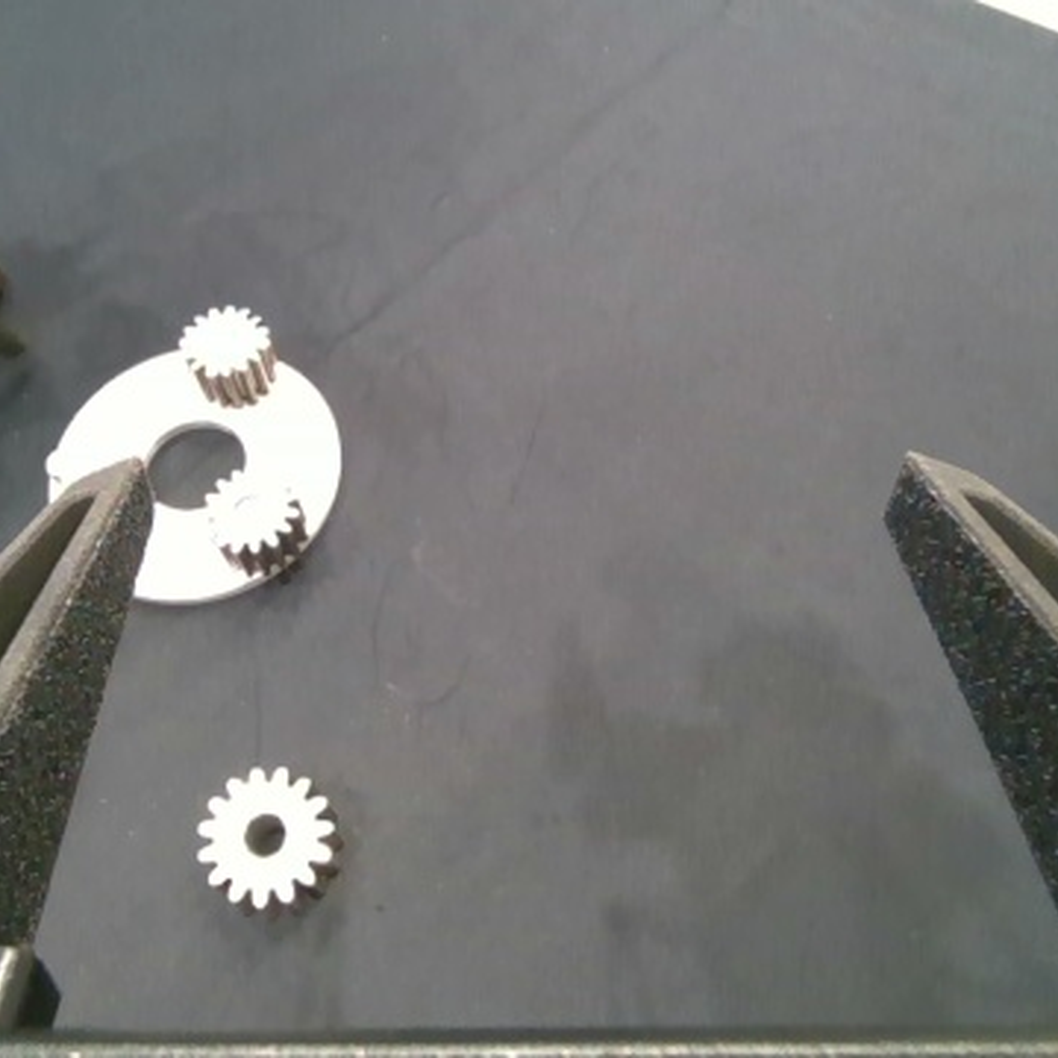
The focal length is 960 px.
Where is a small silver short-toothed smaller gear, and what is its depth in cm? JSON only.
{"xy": [227, 348], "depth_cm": 45.3}
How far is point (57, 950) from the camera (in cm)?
36.5
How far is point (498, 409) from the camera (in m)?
0.468
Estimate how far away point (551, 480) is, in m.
0.448
